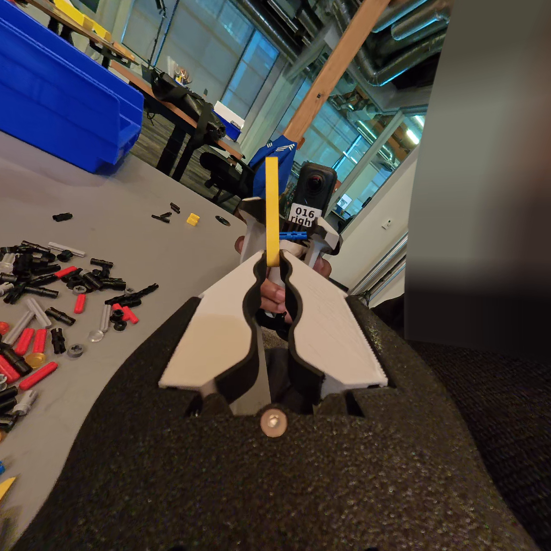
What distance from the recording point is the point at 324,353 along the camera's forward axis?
2.84 inches

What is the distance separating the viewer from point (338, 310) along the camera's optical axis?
0.089 m

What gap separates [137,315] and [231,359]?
6.05 inches

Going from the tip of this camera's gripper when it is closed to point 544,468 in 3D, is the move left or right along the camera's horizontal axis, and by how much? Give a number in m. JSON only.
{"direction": "right", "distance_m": 0.160}

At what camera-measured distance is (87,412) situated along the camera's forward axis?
12.4cm

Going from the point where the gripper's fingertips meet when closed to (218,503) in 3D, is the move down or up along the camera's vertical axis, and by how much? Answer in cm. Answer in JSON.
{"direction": "down", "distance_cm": 5.5}

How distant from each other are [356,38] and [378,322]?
3090 millimetres

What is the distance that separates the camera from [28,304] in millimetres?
143

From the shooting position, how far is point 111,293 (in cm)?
18.8

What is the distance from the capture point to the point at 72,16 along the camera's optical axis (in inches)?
102.21

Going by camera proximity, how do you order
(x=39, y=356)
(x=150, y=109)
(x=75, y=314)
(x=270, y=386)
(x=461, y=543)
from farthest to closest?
(x=150, y=109), (x=270, y=386), (x=75, y=314), (x=39, y=356), (x=461, y=543)

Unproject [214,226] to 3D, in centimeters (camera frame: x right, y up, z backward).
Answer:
(-11.3, 9.0, -42.6)

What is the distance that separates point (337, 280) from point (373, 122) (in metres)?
3.433

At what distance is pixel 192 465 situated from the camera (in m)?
0.045

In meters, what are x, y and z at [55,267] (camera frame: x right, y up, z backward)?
(-0.162, 0.006, -0.171)

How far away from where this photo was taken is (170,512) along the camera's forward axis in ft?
0.131

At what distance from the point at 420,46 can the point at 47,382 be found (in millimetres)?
3879

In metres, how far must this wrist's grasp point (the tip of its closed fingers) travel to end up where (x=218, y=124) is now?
1.560

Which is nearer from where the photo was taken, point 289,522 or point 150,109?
point 289,522

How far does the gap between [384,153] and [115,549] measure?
513.8 centimetres

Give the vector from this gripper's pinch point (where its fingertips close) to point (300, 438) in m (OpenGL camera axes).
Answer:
(0.005, -0.049, 0.103)

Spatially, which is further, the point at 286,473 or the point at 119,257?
the point at 119,257

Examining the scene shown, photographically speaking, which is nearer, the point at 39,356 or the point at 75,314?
the point at 39,356

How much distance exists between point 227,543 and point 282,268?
0.102m

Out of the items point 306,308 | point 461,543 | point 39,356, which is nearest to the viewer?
point 461,543

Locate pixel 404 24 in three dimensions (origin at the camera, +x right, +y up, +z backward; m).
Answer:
(1.205, 2.350, -2.165)

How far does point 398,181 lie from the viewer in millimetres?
2716
